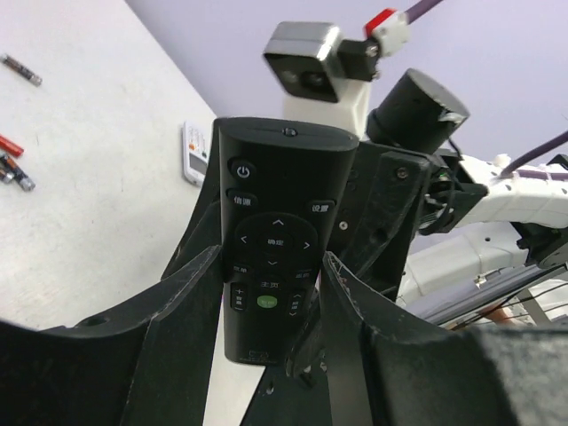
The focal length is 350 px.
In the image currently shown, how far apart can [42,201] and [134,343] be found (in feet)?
1.151

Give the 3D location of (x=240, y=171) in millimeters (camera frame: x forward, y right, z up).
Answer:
(107, -13, 14)

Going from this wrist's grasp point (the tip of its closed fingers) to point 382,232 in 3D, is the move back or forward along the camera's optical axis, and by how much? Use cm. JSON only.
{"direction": "forward", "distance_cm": 3.3}

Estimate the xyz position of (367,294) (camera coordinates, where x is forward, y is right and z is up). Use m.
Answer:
(0.095, 0.023, -0.021)

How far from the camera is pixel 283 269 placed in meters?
0.134

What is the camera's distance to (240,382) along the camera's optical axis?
16.18 inches

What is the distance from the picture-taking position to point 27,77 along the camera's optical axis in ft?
1.352

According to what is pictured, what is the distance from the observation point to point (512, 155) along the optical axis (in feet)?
2.222

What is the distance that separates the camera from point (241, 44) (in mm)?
747

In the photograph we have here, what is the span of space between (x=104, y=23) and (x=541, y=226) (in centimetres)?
77.0

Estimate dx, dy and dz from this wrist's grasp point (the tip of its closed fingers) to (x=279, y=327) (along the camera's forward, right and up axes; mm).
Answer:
(9, 4, -33)

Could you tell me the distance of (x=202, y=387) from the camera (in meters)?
0.114

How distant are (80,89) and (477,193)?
0.509m

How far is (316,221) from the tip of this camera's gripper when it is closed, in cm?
3.7

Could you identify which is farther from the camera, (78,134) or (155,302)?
(78,134)

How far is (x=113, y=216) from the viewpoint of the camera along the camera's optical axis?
0.400 metres

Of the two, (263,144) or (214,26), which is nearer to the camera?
(263,144)

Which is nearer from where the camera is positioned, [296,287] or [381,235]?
[296,287]

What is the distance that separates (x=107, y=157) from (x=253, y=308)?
0.382 metres

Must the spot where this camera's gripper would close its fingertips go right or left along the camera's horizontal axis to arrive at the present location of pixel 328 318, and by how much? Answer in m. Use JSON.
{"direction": "right", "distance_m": 0.020}

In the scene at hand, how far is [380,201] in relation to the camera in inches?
7.22

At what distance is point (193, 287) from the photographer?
0.102 metres

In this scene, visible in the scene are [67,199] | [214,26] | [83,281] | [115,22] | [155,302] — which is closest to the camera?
[155,302]

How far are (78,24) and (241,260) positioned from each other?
0.631 meters

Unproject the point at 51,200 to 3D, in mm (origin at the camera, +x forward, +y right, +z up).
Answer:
(350, -234, 17)

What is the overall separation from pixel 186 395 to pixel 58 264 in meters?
0.287

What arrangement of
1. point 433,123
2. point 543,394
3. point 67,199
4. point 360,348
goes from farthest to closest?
point 67,199 > point 433,123 > point 360,348 > point 543,394
